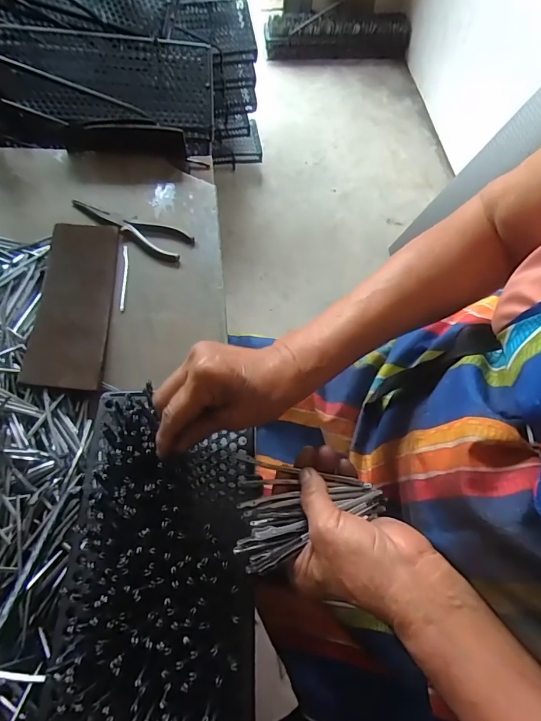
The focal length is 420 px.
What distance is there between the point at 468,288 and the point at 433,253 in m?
0.043

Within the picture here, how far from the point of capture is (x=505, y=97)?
4.580ft

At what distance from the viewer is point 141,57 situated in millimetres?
689

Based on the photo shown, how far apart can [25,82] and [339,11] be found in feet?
5.226

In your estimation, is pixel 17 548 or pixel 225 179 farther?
pixel 225 179

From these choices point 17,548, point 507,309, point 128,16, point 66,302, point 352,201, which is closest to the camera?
point 507,309

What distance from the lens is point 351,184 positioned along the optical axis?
1.416 m

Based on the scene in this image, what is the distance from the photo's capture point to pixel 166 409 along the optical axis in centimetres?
30.9

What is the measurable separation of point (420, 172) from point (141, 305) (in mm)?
1285

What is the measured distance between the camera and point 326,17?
5.533 feet

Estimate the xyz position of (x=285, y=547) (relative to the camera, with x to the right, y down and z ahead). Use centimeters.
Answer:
(1.0, 13.1, 29.2)

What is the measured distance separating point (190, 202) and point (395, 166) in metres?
1.094

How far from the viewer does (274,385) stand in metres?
0.312

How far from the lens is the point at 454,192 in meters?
1.113

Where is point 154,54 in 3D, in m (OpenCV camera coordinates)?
(-0.194, -0.511, 0.696)

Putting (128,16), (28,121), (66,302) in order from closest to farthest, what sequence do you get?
(66,302) < (28,121) < (128,16)

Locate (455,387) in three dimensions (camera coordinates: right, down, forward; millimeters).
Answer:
(136, 19, 305)

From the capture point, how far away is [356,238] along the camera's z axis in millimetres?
1319

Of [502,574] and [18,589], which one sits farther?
[18,589]

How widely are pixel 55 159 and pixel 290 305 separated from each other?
70.2 cm

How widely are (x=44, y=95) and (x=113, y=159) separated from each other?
14.7 centimetres

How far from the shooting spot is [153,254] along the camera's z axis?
573mm
